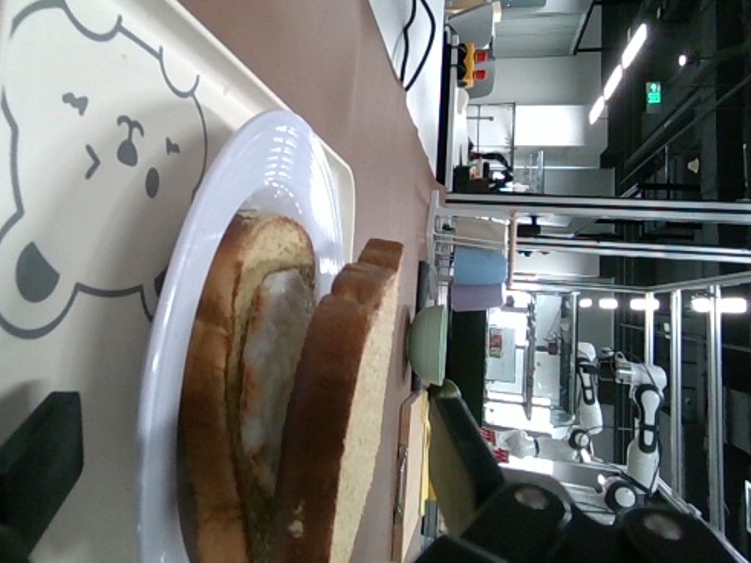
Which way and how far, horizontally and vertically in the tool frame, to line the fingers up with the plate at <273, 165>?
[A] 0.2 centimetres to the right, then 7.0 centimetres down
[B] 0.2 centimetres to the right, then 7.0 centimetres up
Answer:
[B]
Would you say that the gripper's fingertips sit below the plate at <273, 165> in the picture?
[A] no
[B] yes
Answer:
[B]
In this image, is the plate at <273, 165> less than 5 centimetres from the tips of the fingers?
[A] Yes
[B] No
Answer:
[B]
